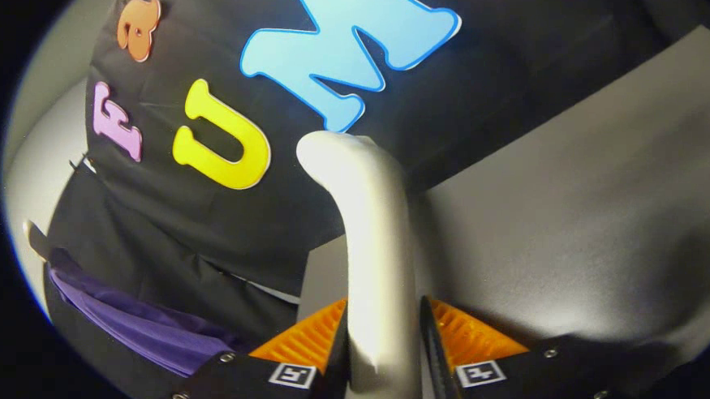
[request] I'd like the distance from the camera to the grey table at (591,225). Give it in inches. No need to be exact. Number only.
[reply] 4
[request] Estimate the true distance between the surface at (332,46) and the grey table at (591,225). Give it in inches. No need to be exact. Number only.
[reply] 19
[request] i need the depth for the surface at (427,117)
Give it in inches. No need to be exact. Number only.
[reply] 19
